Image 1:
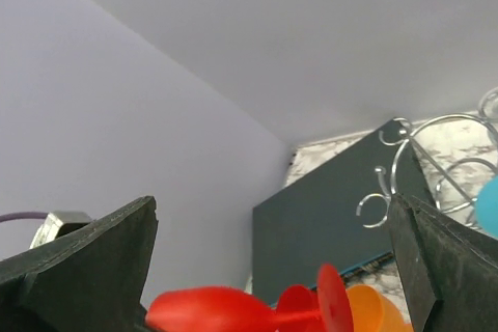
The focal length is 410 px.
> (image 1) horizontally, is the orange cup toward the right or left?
right
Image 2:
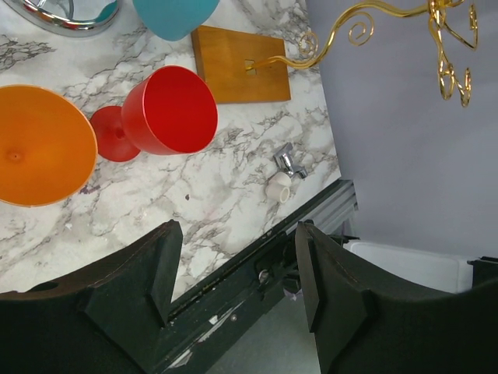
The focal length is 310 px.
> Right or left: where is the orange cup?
left
